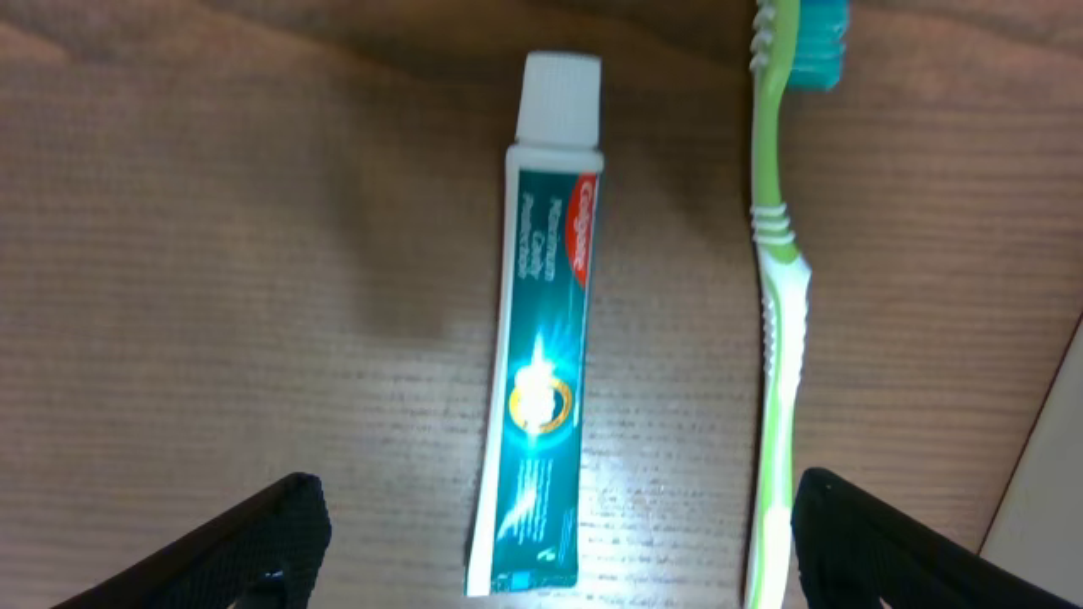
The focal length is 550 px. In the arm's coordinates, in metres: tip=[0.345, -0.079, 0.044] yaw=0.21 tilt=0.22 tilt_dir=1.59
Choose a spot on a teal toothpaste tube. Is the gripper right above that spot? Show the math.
Teal toothpaste tube: pixel (525, 557)
Spot straight below the gripper: (535, 410)
Error right in the picture ≈ -0.003 m
Error up in the picture ≈ -0.048 m
Picture right, in the arm's axes = (cos(yaw), sin(yaw)) = (cos(0.21), sin(0.21)) = (0.978, 0.208)
Picture up, in the arm's axes = (-sin(yaw), cos(yaw)) = (-0.208, 0.978)
Move = error right × picture right + error up × picture up = -0.003 × (0.978, 0.208) + (-0.048) × (-0.208, 0.978) = (0.007, -0.048) m
Target = tip + move = (0.345, -0.079) + (0.007, -0.048) = (0.352, -0.127) m
Distance to move = √(0.007² + (-0.048)²) = 0.049 m
Lined up (within 0.02 m)? 0.049 ≥ 0.02, so no
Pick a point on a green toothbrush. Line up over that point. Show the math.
Green toothbrush: pixel (799, 48)
Spot straight below the gripper: (535, 410)
Error right in the picture ≈ 0.058 m
Error up in the picture ≈ 0.083 m
Picture right, in the arm's axes = (cos(yaw), sin(yaw)) = (cos(0.21), sin(0.21)) = (0.978, 0.208)
Picture up, in the arm's axes = (-sin(yaw), cos(yaw)) = (-0.208, 0.978)
Move = error right × picture right + error up × picture up = 0.058 × (0.978, 0.208) + 0.083 × (-0.208, 0.978) = (0.039, 0.093) m
Target = tip + move = (0.345, -0.079) + (0.039, 0.093) = (0.384, 0.014) m
Distance to move = √(0.039² + 0.093²) = 0.101 m
Lined up before the move (within 0.02 m)? 0.101 ≥ 0.02, so no
